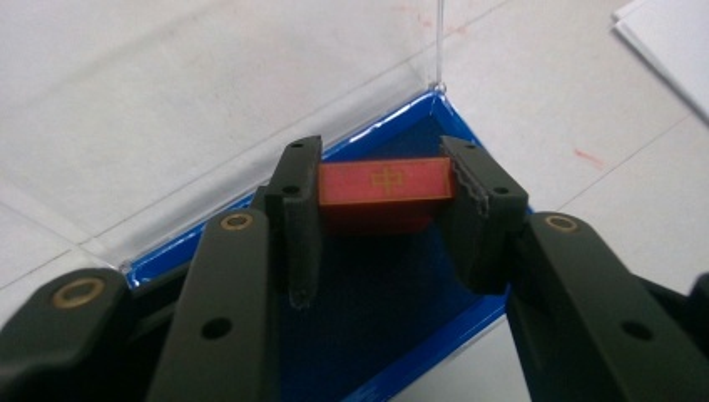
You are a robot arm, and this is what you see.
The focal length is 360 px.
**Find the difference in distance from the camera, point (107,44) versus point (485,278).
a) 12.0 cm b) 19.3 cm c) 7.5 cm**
c) 7.5 cm

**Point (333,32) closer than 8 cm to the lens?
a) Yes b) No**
b) No

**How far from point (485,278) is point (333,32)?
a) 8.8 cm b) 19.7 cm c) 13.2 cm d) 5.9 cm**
c) 13.2 cm

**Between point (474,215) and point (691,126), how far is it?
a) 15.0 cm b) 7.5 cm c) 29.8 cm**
a) 15.0 cm

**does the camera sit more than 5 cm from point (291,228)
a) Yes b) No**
a) Yes

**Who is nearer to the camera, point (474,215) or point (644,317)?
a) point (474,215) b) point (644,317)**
b) point (644,317)

